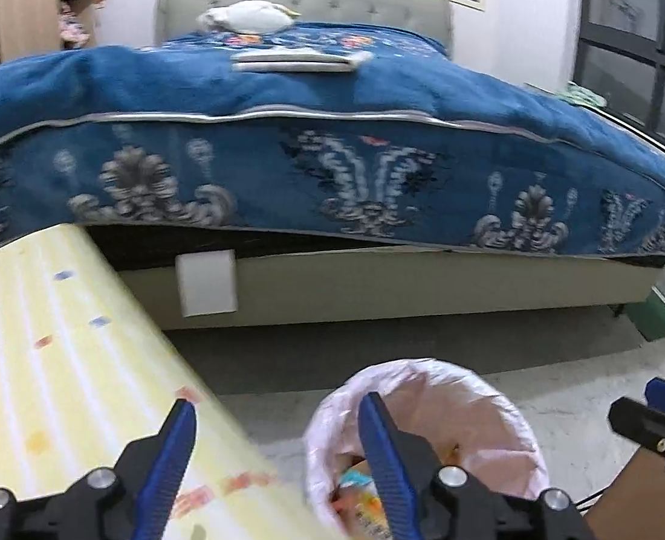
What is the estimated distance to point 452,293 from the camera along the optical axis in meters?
0.684

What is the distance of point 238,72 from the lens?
15.27 inches

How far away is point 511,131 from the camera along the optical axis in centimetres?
46.6

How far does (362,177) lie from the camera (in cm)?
47.0

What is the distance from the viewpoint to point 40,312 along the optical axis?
0.215 m

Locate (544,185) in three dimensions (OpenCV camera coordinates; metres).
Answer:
(0.349, -0.147, 0.530)

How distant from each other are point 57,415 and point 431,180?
1.607 ft

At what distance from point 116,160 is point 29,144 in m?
0.127

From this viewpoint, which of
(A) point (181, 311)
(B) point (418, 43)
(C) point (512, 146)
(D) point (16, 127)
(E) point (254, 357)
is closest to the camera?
(D) point (16, 127)

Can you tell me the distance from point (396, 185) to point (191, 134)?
0.264 m

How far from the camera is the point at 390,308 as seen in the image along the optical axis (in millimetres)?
672

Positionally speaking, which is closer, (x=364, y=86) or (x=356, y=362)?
(x=364, y=86)

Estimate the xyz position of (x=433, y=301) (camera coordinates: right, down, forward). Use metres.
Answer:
(0.192, 0.055, 0.685)

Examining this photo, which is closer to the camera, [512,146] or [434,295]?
[512,146]

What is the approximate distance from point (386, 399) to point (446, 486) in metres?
0.358

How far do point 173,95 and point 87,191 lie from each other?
174 mm

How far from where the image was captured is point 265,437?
0.594m

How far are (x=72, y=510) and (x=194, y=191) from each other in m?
0.436

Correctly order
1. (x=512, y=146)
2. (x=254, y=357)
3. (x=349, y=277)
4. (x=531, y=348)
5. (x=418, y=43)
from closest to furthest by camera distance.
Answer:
(x=512, y=146) → (x=349, y=277) → (x=254, y=357) → (x=531, y=348) → (x=418, y=43)

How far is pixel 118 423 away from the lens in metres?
0.160

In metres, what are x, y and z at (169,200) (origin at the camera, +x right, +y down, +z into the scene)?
(-0.203, -0.093, 0.437)

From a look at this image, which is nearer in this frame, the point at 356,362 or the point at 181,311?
the point at 181,311

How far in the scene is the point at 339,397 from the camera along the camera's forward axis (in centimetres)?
37.2
